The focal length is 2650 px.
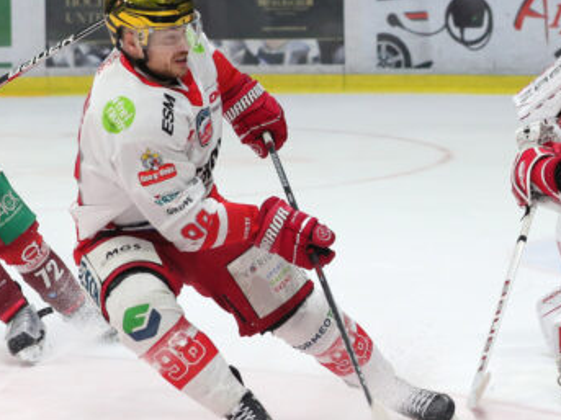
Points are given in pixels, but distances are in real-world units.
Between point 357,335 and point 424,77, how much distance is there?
14822 millimetres

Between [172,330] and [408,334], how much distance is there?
6.99ft

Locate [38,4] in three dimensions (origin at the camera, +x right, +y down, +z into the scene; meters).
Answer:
(-1.87, -1.59, 20.44)

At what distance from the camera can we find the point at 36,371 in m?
6.62

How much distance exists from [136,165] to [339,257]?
4.11m

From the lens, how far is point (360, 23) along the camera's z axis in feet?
66.8

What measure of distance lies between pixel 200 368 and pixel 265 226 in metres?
0.30

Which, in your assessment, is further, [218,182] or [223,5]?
[223,5]

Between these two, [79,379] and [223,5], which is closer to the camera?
[79,379]

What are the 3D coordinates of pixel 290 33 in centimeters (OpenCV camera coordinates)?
(8, -137, 2050)

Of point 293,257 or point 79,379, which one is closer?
point 293,257

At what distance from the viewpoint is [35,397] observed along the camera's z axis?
243 inches

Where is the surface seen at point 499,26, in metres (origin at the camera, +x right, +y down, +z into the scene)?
(1.64, -1.37, 19.81)

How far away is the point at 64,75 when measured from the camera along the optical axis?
20826 millimetres

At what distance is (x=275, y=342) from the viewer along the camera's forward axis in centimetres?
694

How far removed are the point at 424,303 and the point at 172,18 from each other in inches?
112

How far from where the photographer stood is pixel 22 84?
20722 millimetres

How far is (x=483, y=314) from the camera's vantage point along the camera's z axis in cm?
746

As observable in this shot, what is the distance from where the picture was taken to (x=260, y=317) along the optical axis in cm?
543

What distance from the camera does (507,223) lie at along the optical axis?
33.2ft

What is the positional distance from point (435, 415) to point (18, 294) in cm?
187

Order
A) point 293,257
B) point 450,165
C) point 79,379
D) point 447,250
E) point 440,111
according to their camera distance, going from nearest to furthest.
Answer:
1. point 293,257
2. point 79,379
3. point 447,250
4. point 450,165
5. point 440,111

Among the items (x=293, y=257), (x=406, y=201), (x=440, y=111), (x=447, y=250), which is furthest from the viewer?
(x=440, y=111)
